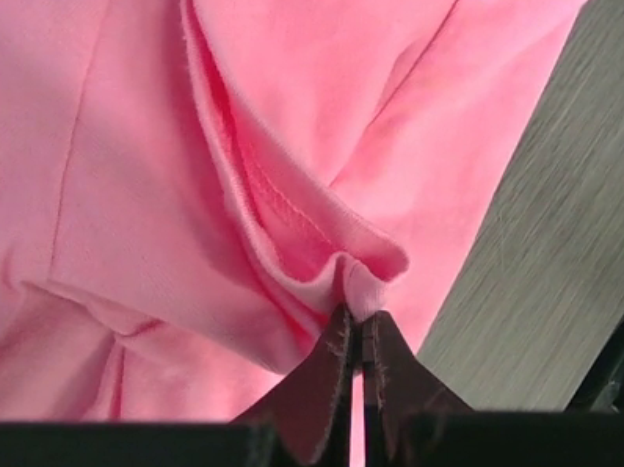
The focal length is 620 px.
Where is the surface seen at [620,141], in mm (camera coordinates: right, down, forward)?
(137, -41, 262)

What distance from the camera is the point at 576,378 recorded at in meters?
0.28

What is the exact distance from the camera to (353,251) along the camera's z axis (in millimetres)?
153

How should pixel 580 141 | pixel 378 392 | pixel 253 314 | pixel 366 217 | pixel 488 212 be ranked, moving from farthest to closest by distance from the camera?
pixel 580 141 > pixel 488 212 > pixel 366 217 > pixel 253 314 > pixel 378 392

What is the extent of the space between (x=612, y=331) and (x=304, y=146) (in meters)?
0.21

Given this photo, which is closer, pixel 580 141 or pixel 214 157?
pixel 214 157

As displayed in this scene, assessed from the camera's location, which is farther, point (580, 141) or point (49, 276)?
point (580, 141)

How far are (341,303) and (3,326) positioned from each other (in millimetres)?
75

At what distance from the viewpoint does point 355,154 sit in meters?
0.17

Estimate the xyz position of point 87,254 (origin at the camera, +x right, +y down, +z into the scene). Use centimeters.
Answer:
(-5.0, 0.5, 14.4)

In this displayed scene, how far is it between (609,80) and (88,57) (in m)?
0.21

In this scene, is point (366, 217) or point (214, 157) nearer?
point (214, 157)

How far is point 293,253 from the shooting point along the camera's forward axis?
0.16m

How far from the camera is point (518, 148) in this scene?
228 mm

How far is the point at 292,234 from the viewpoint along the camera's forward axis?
159 millimetres

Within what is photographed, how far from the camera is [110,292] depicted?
0.15 m

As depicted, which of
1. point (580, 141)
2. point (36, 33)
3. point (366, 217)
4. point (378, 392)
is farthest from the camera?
point (580, 141)

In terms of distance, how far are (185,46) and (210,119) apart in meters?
0.02

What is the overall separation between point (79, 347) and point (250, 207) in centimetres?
5.2

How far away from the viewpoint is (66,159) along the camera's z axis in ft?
0.45

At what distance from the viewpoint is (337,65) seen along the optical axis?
16.4 cm

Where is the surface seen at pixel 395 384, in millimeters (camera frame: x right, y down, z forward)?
(13, 23, 94)

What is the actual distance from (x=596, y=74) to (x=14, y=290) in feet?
0.73
